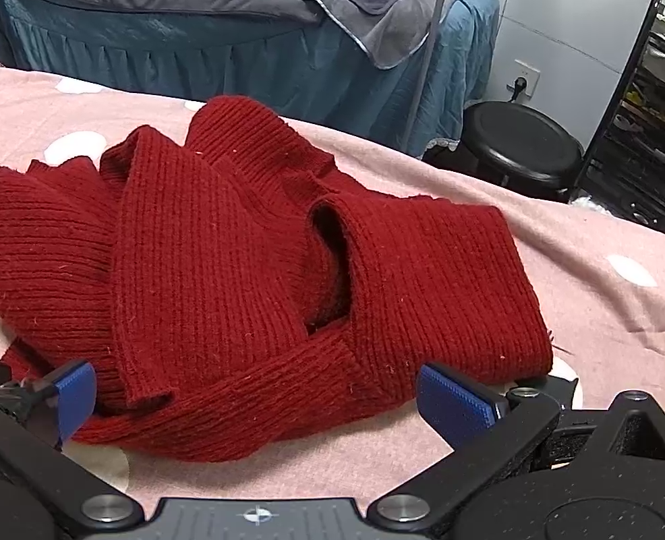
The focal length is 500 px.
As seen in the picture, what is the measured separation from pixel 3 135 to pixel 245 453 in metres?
0.49

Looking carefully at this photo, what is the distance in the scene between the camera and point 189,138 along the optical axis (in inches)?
17.73

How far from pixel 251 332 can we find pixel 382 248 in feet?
0.34

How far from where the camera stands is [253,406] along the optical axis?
0.29m

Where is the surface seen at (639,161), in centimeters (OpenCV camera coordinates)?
(63.4, -20.5, 88.0)

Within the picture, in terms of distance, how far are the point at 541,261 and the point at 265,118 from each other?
0.31m

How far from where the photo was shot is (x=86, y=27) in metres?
1.10

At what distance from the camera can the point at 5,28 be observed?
48.69 inches

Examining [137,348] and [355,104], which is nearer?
[137,348]

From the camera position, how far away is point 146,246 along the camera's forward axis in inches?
12.30

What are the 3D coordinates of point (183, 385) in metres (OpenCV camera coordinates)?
(-0.088, 0.070, 0.290)

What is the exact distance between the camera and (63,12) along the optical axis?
110.1cm

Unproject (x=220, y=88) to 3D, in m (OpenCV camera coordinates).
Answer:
(-0.235, -0.390, 1.024)

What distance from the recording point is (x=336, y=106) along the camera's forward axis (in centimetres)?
95.0

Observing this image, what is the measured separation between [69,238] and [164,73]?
903 millimetres

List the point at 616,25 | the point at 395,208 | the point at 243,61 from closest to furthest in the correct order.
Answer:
1. the point at 395,208
2. the point at 243,61
3. the point at 616,25

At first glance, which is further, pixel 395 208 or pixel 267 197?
pixel 267 197

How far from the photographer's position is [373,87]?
0.91 meters

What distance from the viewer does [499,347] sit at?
1.114 ft

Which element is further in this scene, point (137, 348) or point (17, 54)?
point (17, 54)

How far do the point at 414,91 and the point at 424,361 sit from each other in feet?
2.37

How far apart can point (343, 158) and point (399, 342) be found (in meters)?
0.29

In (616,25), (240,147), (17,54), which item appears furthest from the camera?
(17,54)
